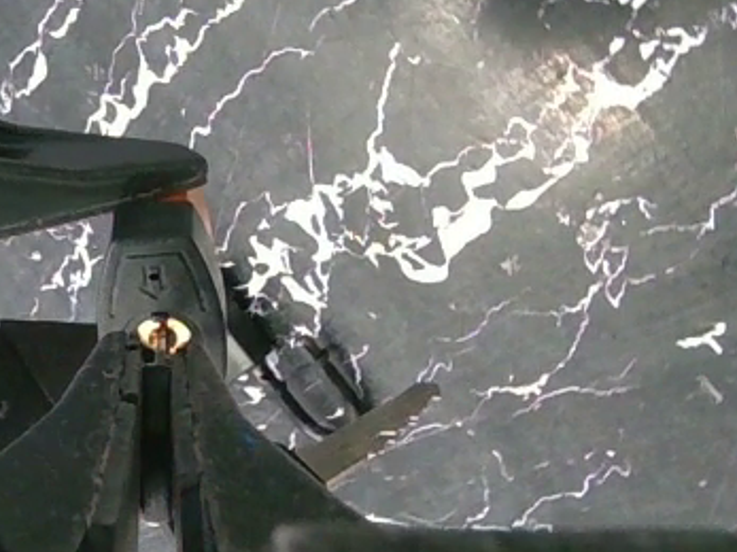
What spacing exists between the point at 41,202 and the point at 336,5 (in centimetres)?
19.3

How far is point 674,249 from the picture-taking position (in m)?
0.301

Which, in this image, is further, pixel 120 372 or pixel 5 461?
pixel 120 372

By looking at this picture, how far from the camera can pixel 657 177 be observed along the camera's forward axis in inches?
11.60

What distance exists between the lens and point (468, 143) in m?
0.324

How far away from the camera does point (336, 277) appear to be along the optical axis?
385 mm

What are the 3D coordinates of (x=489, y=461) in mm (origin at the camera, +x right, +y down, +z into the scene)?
(45, 73, 382)

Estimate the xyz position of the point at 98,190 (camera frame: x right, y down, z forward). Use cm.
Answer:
(-5.1, -1.6, 16.7)

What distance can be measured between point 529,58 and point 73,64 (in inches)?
9.09

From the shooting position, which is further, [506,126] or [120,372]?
[506,126]

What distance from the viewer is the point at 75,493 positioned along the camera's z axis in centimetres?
7.9

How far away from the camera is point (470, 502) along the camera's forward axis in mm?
399

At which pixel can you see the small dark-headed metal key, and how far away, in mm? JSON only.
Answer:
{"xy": [160, 285], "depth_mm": 164}

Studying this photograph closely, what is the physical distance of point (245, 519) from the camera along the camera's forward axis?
3.01 inches

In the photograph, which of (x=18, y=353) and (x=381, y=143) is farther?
(x=381, y=143)

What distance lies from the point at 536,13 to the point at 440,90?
0.140 feet

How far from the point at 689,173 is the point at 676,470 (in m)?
0.106

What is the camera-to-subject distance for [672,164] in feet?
0.952
